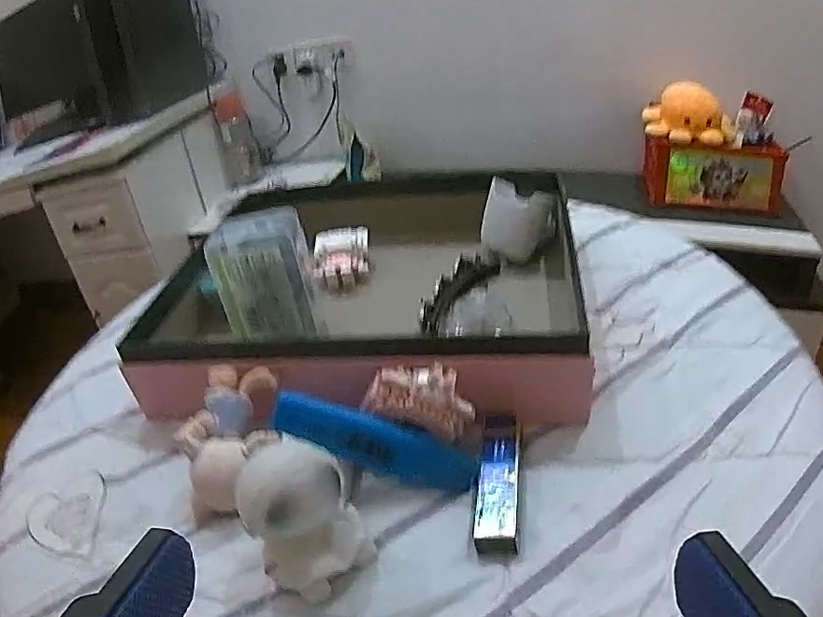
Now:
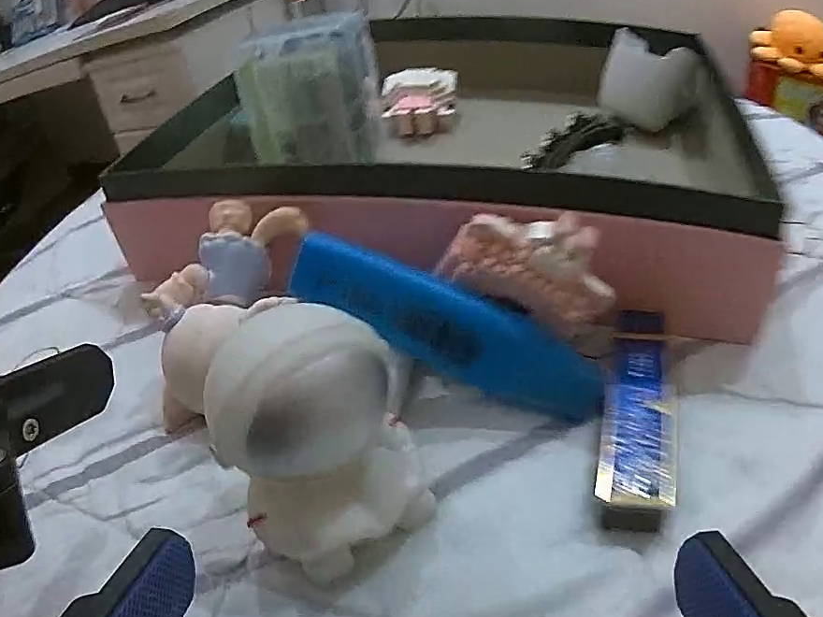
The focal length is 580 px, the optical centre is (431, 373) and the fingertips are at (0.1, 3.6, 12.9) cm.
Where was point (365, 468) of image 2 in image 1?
[331, 530]
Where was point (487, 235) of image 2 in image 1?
[390, 383]
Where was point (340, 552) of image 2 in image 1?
[322, 581]
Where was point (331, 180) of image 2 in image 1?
[286, 351]
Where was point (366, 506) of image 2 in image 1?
[333, 552]
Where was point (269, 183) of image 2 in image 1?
[244, 352]
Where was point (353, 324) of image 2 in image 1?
[317, 450]
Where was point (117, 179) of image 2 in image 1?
[130, 347]
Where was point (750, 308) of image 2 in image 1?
[579, 401]
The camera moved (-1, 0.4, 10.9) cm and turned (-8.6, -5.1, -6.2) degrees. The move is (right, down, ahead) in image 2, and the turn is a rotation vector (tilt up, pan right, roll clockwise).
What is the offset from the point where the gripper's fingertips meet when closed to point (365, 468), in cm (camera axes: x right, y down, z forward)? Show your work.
Match in image 1: (331, 530)
Lens distortion: too large to triangulate
Depth ~ 14.3 cm
Right of the camera = (x - centre x) * depth / focal length = (365 - 431) * 14.3 / 580 = -1.6 cm
Down from the camera = (y - centre y) * depth / focal length = (468 - 373) * 14.3 / 580 = 2.3 cm
From the fingertips = (right, down, depth) - fingertips = (-1.6, 2.3, 14.3) - (0.1, 3.6, 12.9) = (-1.7, -1.3, 1.4) cm
Between the fingers? no
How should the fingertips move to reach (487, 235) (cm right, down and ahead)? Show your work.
Match in image 1: (390, 383)
Lens distortion: too large to triangulate
Depth ~ 16.8 cm
Right of the camera = (x - centre x) * depth / focal length = (487 - 431) * 16.8 / 580 = 1.6 cm
Down from the camera = (y - centre y) * depth / focal length = (235 - 373) * 16.8 / 580 = -4.0 cm
From the fingertips = (right, down, depth) - fingertips = (1.6, -4.0, 16.8) - (0.1, 3.6, 12.9) = (1.5, -7.6, 3.9) cm
Between the fingers? no
